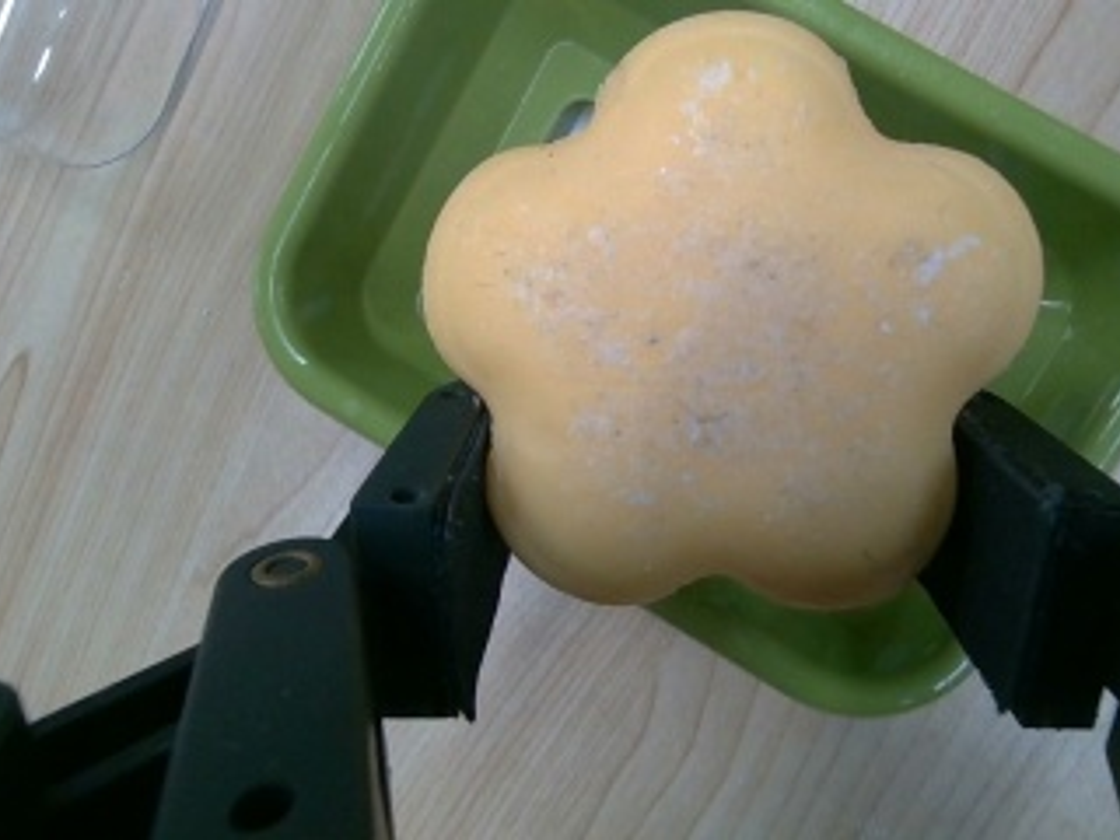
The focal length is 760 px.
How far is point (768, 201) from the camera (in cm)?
6.2
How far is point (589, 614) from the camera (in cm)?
15.4
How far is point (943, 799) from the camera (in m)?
0.150
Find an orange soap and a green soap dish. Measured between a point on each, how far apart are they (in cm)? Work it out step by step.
Orange soap: pixel (733, 306), depth ≈ 6.3 cm
Green soap dish: pixel (1114, 225), depth ≈ 10.8 cm
Difference in the image plane ≈ 6.3 cm
Depth difference = 10.8 - 6.3 = 4.5 cm
Total distance = √(difference in the image plane² + depth difference²) = √(6.3² + 4.5²) = 7.7 cm
